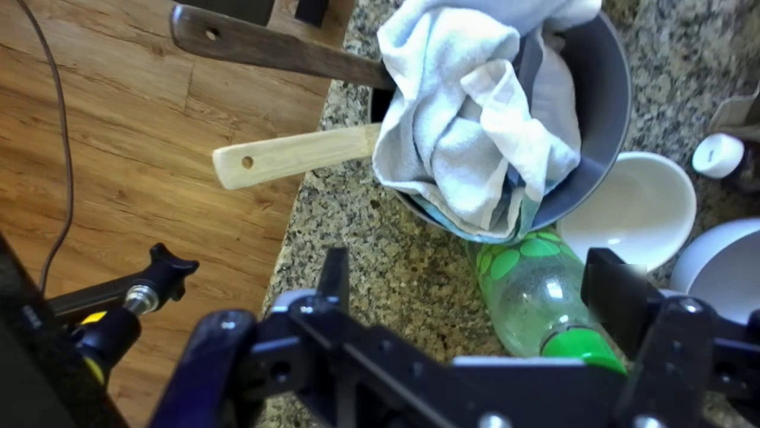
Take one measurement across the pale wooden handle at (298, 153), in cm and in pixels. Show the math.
Actual size ≈ 2.4 cm
Edges: (295, 135), (302, 172)
Size in the image = √((302 − 295)² + (172 − 135)²) = 38 px
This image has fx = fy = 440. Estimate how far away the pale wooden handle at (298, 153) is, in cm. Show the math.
Depth = focal length × actual size / size in the image = 440 × 2.4 / 38 = 27.8 cm
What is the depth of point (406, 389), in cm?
8.0
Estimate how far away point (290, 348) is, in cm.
11.1
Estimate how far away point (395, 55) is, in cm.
29.3
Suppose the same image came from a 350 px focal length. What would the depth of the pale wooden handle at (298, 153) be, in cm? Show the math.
Depth = focal length × actual size / size in the image = 350 × 2.4 / 38 = 22.1 cm
